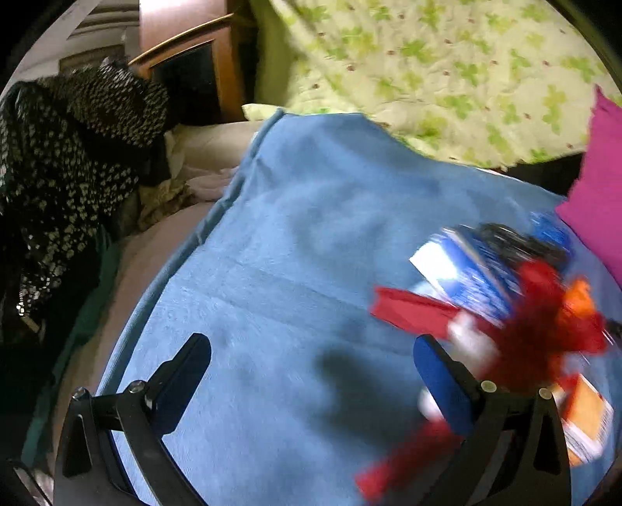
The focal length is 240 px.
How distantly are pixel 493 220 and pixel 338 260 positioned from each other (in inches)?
10.36

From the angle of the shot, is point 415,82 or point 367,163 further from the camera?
point 415,82

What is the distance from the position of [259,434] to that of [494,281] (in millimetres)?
197

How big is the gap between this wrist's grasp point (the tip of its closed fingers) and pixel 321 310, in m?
0.064

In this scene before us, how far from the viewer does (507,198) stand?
32.5 cm

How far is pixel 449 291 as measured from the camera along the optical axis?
159mm

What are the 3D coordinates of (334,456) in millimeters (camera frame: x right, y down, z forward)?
(15, 116, 113)

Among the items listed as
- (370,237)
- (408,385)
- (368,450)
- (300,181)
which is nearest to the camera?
(368,450)

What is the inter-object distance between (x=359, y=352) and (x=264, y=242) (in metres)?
0.160

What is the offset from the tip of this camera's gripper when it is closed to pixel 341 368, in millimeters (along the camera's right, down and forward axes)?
(22, 36, 27)

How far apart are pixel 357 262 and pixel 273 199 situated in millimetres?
171

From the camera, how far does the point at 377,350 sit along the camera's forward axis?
167mm

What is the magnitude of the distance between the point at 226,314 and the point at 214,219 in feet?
0.541

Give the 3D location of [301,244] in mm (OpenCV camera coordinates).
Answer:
(-10, -25, 256)

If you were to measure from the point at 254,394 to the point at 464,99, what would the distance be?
35.69 inches

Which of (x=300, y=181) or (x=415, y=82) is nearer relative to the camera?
(x=300, y=181)

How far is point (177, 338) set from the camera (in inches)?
7.04

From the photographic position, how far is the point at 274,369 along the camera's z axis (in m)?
0.159

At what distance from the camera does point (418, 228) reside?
268mm

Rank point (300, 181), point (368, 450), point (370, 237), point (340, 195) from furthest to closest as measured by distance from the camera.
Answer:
point (300, 181)
point (340, 195)
point (370, 237)
point (368, 450)

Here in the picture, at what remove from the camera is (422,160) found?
1.465 ft

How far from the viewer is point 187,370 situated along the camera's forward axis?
0.263ft

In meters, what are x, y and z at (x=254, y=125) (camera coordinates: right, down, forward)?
(-0.140, -0.356, 0.509)

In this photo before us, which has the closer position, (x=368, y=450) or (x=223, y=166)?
(x=368, y=450)

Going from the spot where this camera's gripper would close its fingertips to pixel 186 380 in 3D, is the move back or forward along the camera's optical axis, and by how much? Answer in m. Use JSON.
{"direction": "back", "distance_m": 0.053}

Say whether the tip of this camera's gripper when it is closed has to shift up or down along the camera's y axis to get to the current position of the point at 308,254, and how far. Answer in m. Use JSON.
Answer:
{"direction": "up", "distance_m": 0.048}

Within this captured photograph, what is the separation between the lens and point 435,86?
522mm
